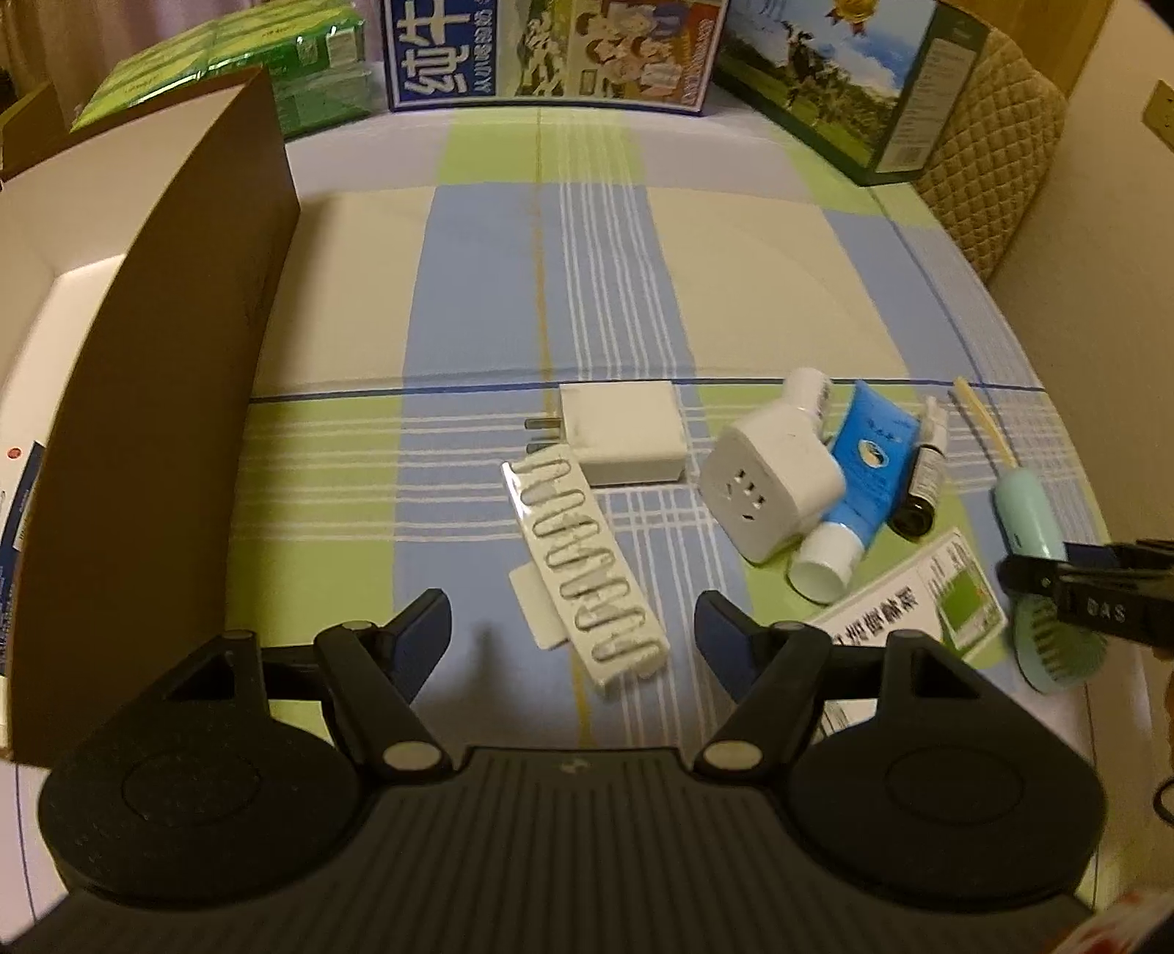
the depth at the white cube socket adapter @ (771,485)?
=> ~18.7 cm.
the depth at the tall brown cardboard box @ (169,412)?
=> ~15.9 cm.
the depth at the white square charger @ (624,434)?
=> ~22.2 cm.
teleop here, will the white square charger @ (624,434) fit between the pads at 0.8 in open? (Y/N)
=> N.
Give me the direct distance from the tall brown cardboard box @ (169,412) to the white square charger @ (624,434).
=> ~18.0 cm.
